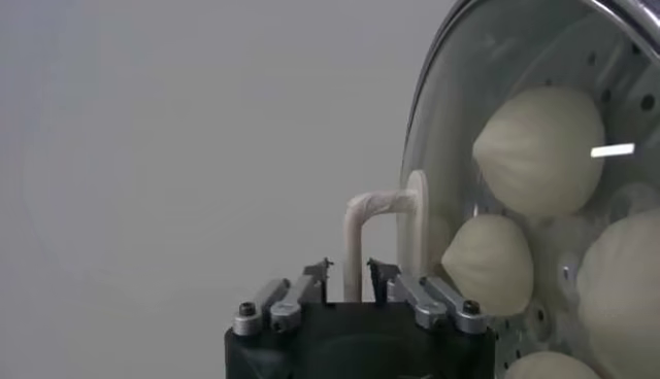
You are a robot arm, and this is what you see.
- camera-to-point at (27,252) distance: 20.1in
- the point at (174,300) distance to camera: 20.0in
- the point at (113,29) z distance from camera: 22.0in
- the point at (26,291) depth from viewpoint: 19.8in
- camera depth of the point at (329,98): 22.0in
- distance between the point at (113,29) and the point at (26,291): 17.1in
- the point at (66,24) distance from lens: 21.9in
